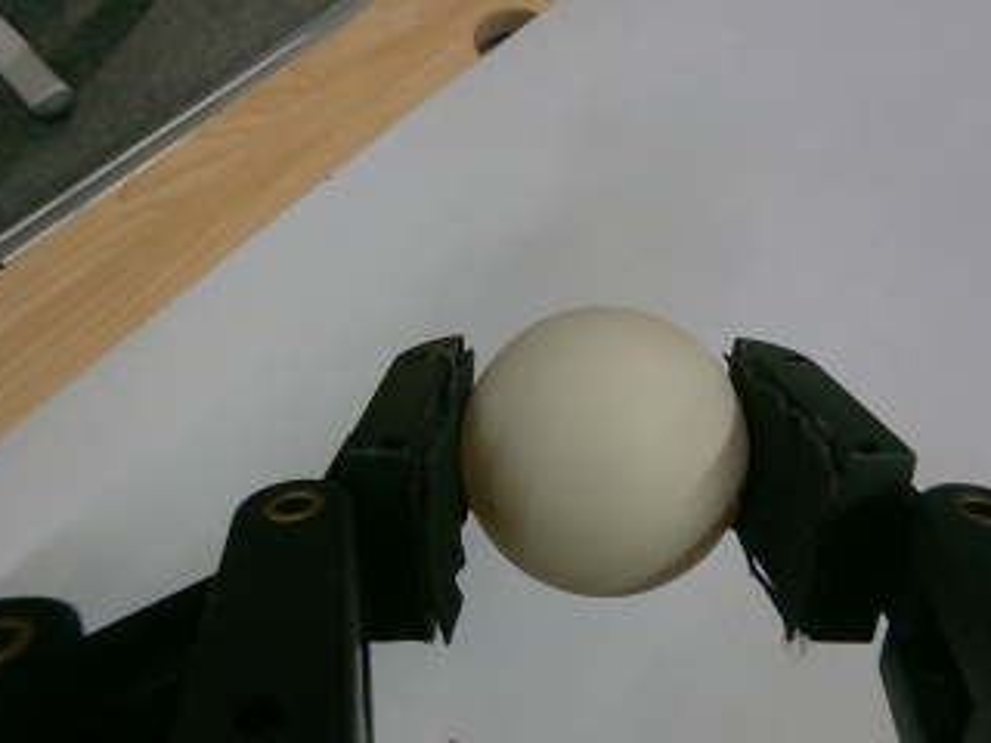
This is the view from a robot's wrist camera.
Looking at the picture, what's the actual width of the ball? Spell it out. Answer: Four centimetres.
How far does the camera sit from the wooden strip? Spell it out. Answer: Thirty-four centimetres.
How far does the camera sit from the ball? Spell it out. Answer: Eight centimetres.
